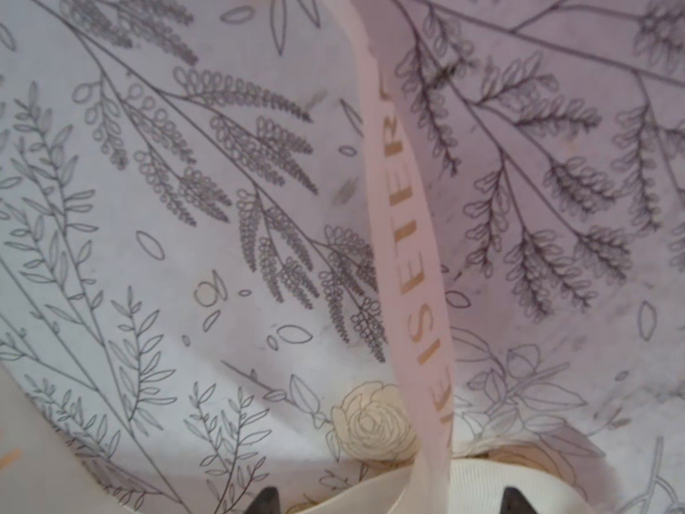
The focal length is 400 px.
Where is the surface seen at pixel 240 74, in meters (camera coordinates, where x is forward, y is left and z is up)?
(0.088, 0.021, 0.035)

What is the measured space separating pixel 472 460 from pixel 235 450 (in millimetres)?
66

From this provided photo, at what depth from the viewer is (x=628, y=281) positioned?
8.7 cm

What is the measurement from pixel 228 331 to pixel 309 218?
3.5cm

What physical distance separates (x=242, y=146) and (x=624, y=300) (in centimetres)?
9.5

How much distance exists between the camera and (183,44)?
0.089 metres

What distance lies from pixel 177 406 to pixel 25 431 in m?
0.045

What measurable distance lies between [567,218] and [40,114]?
0.389 feet

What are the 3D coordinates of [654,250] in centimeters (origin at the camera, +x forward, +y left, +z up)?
(8.4, -7.3, 0.1)

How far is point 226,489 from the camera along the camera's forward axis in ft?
0.382

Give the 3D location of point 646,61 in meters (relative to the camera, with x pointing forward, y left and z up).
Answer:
(0.076, -0.062, 0.037)

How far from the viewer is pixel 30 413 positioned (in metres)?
0.119

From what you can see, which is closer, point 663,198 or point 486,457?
point 663,198

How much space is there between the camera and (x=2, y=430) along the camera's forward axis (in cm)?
12.0

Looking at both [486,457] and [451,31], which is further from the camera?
[486,457]

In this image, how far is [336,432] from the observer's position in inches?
4.21

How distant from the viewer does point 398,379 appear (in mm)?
99

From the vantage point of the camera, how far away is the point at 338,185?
0.299 ft

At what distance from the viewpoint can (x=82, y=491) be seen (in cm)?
12.3

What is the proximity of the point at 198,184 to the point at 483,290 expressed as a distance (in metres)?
0.070

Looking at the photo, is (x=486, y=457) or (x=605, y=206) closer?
(x=605, y=206)
